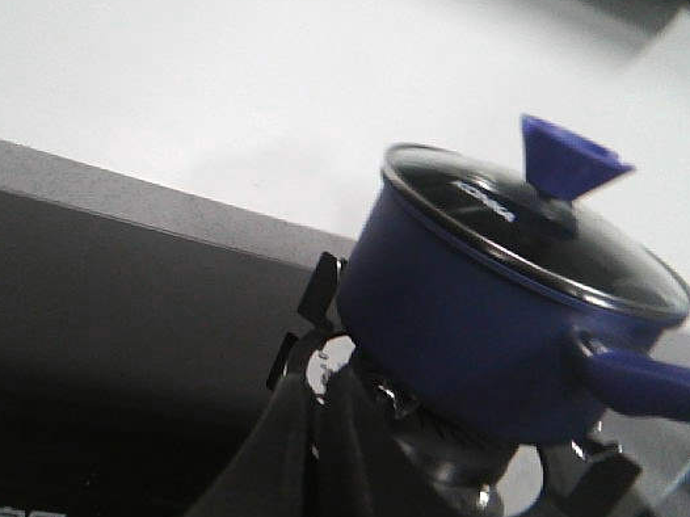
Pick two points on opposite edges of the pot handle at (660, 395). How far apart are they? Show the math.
True span ≈ 1.9 cm
Endpoints: (655, 414), (670, 364)
Span in pixels = √((670 - 655)² + (414 - 364)²) = 52 px
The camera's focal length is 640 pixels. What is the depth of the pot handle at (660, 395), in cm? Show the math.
Distance from the camera = focal length · true span / span in pixels = 640 · 1.9 / 52 = 23.4 cm
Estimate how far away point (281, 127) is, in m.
0.567
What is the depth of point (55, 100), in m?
0.524
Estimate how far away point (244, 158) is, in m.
0.575
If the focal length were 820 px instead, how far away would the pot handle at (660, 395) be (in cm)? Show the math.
Distance from the camera = focal length · true span / span in pixels = 820 · 1.9 / 52 = 30.0 cm
